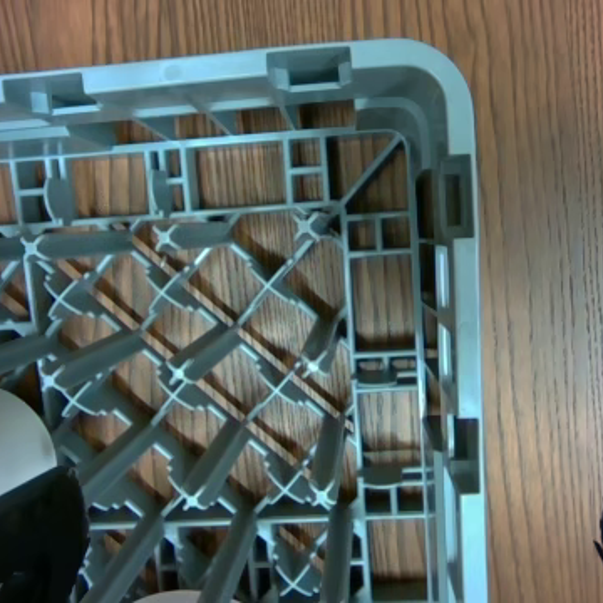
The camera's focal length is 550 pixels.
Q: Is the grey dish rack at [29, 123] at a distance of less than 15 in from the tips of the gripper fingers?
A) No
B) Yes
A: B
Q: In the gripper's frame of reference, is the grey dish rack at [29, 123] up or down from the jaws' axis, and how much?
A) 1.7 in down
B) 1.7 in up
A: B
